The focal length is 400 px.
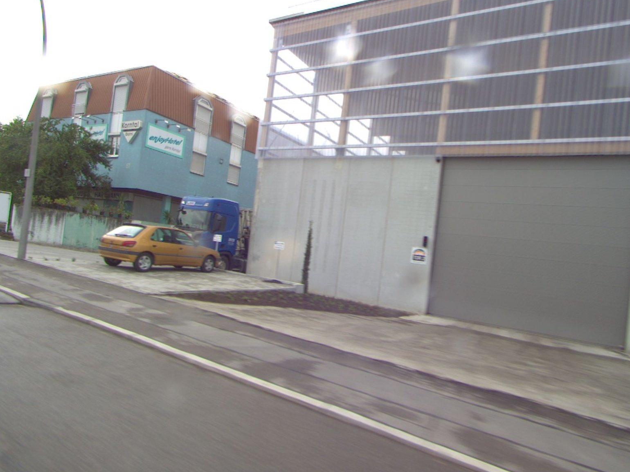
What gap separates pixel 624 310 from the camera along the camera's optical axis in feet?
41.0

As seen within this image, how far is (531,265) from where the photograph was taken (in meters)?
14.0

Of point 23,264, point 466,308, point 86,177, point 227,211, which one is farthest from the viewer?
point 86,177

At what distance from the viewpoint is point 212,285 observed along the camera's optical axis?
11.4 meters

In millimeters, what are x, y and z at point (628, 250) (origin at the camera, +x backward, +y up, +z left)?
(-12597, -441, -9916)

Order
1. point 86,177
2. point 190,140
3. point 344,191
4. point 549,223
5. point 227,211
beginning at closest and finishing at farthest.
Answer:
point 549,223, point 344,191, point 227,211, point 86,177, point 190,140

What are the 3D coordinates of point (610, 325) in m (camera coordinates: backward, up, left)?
(-12.67, -2.77, -9.46)

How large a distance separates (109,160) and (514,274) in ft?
82.9

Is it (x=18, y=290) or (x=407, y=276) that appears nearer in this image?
(x=18, y=290)

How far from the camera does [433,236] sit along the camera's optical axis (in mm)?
15566

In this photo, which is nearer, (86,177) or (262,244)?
(262,244)

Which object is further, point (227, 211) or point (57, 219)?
point (57, 219)

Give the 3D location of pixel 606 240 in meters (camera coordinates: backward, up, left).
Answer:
(-12.92, -0.14, -9.45)

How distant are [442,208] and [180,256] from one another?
9.86 meters

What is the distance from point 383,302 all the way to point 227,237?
808cm

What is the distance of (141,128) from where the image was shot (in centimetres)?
2552

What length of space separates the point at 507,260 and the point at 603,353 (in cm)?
393

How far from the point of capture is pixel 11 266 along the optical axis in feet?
33.8

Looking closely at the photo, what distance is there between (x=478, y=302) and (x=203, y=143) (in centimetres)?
2253

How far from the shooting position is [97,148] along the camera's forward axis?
80.8ft

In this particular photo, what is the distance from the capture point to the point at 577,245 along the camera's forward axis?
1333 centimetres

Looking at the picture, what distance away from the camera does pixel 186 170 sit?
28.5 meters

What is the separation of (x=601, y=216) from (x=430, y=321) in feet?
21.2
